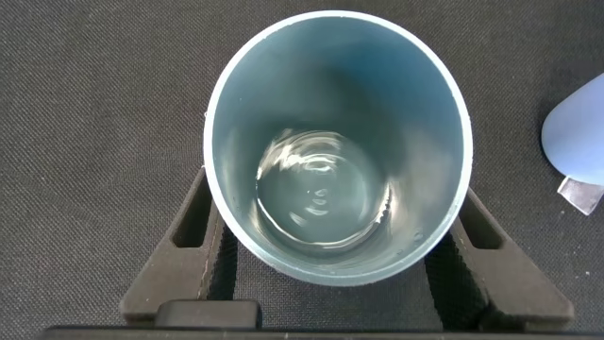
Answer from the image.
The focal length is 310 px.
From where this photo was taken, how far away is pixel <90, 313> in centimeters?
The depth is 17.0 cm.
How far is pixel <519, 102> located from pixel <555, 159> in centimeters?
Straight line: 4.1 cm.
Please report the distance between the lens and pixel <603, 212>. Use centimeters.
Maybe 18.1 cm.
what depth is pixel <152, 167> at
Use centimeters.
18.3 cm from the camera.
